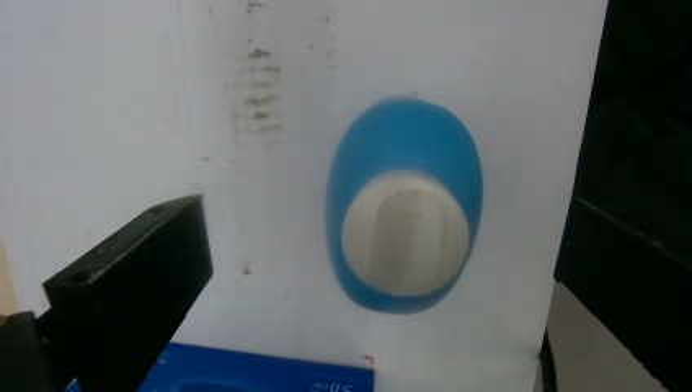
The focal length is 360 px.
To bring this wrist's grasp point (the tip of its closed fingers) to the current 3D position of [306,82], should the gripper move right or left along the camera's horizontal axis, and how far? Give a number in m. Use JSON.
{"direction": "left", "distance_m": 0.040}

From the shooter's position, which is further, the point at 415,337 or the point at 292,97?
the point at 415,337

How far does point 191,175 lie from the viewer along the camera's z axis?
0.296m

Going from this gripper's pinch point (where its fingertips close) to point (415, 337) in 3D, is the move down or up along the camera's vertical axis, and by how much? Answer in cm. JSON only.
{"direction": "down", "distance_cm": 11.6}

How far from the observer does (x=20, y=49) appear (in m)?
0.286

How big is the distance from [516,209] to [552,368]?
0.492 feet

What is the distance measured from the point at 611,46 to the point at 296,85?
30.6 centimetres

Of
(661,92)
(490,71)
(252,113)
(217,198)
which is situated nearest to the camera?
(490,71)

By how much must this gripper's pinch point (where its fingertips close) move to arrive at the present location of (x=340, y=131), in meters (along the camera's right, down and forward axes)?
(-0.014, -0.057, 0.158)

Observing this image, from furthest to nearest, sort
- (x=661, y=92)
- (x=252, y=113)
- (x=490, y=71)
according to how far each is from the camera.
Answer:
(x=661, y=92)
(x=252, y=113)
(x=490, y=71)

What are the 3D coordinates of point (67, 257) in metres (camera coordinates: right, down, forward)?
(-0.264, 0.058, 0.332)

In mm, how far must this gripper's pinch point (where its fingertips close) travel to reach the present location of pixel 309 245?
193

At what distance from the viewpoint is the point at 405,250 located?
0.283 ft

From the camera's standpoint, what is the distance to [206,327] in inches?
13.11

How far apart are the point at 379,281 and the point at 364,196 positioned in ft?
0.073

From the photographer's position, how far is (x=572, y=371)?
410 millimetres

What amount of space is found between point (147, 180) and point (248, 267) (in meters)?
0.114

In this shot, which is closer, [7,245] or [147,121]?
[147,121]

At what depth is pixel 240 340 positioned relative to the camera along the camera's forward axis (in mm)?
332

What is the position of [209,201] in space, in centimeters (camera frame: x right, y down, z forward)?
(-11.6, 0.5, 30.0)

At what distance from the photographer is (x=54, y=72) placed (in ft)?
0.944

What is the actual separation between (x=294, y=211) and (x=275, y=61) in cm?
11.8

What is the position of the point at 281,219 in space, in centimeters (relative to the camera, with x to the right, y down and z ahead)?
(-5.4, 1.9, 29.6)

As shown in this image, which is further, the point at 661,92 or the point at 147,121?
the point at 661,92

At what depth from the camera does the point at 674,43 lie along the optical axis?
0.325 meters

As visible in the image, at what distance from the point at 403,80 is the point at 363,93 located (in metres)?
0.031

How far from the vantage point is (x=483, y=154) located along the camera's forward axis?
264 millimetres
